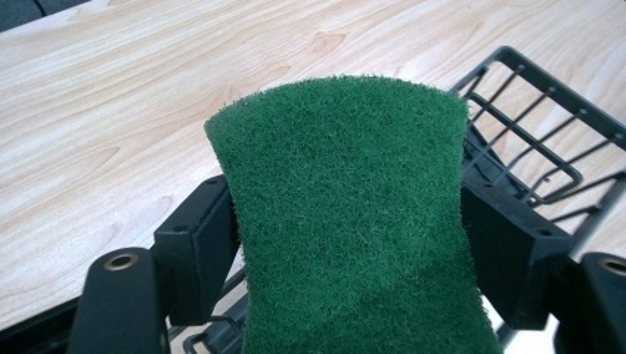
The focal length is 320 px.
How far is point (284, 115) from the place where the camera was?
0.07m

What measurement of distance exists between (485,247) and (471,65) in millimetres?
285

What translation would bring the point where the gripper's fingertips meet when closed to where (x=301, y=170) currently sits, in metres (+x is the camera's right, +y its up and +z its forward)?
(-0.013, 0.008, -0.038)

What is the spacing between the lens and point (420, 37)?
32.0 centimetres

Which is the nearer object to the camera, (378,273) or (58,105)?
(378,273)

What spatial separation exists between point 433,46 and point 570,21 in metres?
0.16

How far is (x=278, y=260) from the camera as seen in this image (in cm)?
7.4

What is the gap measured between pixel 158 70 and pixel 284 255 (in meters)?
0.28

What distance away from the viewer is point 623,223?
0.25 meters

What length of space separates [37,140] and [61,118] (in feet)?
0.08

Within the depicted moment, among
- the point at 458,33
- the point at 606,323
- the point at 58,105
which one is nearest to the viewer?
the point at 606,323

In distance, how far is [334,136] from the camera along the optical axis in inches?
2.93

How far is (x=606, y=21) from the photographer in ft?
1.12

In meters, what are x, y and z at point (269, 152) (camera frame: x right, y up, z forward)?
(-0.010, 0.006, 0.075)

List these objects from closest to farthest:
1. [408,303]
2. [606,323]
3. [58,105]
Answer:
1. [606,323]
2. [408,303]
3. [58,105]

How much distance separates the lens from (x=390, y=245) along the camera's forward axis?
0.07 m

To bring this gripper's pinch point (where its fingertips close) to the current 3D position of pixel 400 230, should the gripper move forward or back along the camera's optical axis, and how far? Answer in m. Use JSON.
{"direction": "back", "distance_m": 0.039}

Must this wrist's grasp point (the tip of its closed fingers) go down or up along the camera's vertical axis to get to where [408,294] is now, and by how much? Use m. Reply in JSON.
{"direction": "down", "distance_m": 0.020}

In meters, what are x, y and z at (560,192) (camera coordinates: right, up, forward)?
(0.166, -0.011, 0.212)

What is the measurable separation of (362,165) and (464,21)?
33.8 cm

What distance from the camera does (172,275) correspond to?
6.9cm

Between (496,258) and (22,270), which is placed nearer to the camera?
(496,258)

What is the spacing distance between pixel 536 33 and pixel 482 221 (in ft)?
1.16

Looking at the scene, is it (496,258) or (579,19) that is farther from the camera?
(579,19)

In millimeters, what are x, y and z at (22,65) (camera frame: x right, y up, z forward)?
(-257, 99, 283)

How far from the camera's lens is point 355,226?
0.07 meters

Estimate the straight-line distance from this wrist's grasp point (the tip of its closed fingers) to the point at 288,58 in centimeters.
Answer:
22.5
